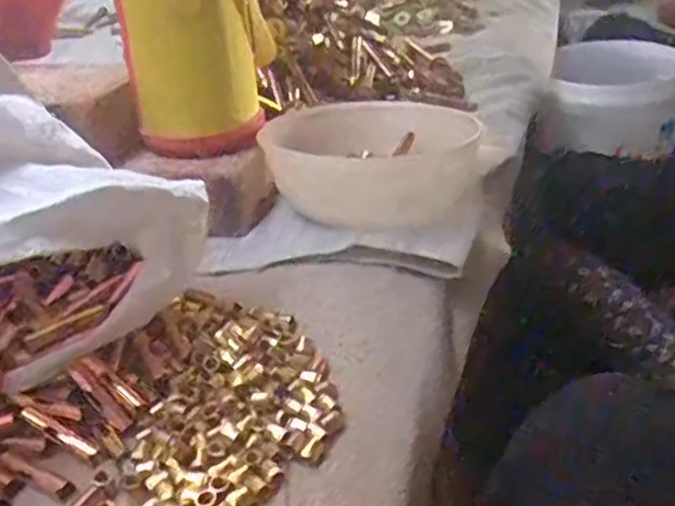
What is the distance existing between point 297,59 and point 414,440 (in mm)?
384

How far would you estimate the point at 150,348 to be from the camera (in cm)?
40.6

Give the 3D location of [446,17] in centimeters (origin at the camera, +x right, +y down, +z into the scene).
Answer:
(13.7, -29.5, 88.1)

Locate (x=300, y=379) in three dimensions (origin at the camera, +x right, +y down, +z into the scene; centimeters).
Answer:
(-2.0, 6.9, 38.1)

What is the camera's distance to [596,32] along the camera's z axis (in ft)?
3.335

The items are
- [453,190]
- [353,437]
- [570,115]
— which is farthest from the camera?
[570,115]

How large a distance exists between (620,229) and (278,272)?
536mm

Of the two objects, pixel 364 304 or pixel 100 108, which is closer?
pixel 364 304

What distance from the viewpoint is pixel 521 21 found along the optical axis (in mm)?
917

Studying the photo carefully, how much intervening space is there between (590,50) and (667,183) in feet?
0.839

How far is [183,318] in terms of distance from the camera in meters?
0.428

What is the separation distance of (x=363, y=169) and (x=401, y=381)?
0.136 metres

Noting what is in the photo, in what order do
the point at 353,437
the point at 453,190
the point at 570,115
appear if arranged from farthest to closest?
the point at 570,115 > the point at 453,190 > the point at 353,437

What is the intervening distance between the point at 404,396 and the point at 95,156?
0.236 metres

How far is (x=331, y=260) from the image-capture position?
17.82 inches

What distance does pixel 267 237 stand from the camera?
1.618 ft

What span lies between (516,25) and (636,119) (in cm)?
19.9

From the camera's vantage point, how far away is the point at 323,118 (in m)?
0.553

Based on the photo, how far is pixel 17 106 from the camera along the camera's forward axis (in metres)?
0.408

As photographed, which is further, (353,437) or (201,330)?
(201,330)

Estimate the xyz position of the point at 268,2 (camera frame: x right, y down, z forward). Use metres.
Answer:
(-0.062, -0.226, 0.636)

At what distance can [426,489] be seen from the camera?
0.339m

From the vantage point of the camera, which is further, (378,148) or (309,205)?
(378,148)
